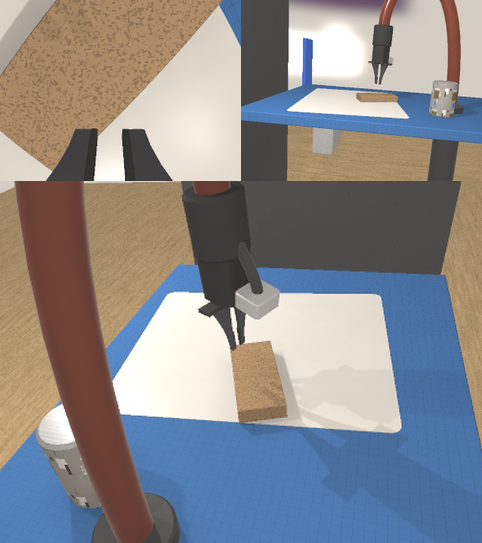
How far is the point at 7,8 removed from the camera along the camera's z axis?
141 mm

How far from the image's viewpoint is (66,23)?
121mm

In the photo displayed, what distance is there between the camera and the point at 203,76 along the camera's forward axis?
157 mm

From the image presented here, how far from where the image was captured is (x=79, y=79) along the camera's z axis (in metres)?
0.13

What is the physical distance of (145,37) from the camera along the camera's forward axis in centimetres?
12.4
